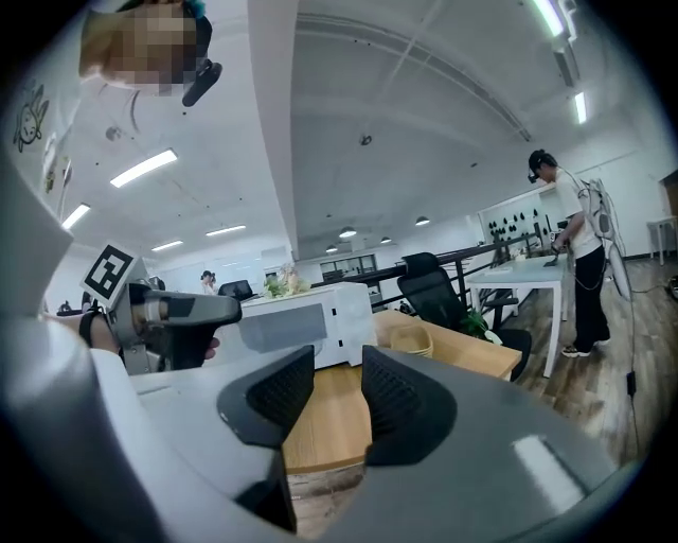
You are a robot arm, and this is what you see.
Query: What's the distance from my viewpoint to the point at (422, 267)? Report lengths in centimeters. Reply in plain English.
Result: The point at (422, 267) has a depth from the camera of 105.8 cm.
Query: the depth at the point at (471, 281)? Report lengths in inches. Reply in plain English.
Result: Measured from the camera, the point at (471, 281) is 45.6 in away.
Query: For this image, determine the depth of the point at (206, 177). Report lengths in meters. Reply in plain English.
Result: The depth of the point at (206, 177) is 2.076 m.
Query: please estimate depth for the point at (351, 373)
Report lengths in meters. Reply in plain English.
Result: The camera is separated from the point at (351, 373) by 0.410 m.
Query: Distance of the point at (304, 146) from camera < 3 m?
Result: yes
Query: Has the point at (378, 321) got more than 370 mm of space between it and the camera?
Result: yes
